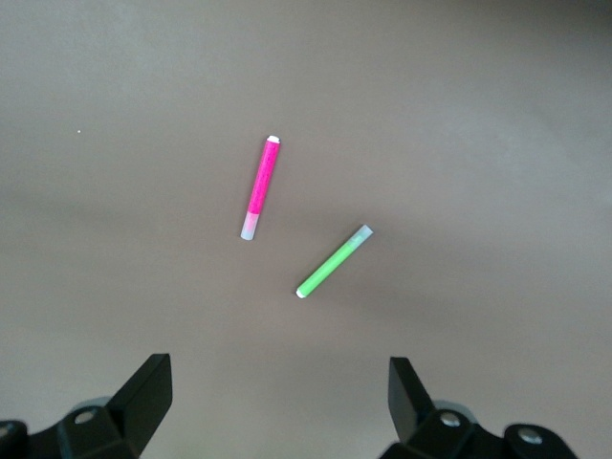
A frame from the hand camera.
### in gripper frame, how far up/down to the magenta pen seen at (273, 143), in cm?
The TCP, moving up or down in gripper coordinates to center on the magenta pen seen at (273, 143), needs to go 13.0 cm up.

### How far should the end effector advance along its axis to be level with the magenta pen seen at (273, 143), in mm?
The magenta pen seen at (273, 143) lies ahead of the gripper tips, along the gripper axis, by 295 mm.

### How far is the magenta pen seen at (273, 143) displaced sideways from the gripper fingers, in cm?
The side-to-side move that centers the gripper on the magenta pen seen at (273, 143) is 2.9 cm to the left.

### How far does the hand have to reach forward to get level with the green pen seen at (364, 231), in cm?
Along where the gripper points, the separation between its tips and the green pen seen at (364, 231) is 32.9 cm.

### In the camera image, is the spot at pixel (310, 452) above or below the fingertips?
The spot at pixel (310, 452) appears below the fingertips in the camera image.

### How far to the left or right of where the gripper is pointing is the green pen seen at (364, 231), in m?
Centering the tool tip on the green pen seen at (364, 231) calls for a sideways translation of 0.088 m to the right.

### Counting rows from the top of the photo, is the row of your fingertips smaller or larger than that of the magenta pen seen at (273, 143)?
The row number is larger for the fingertips.

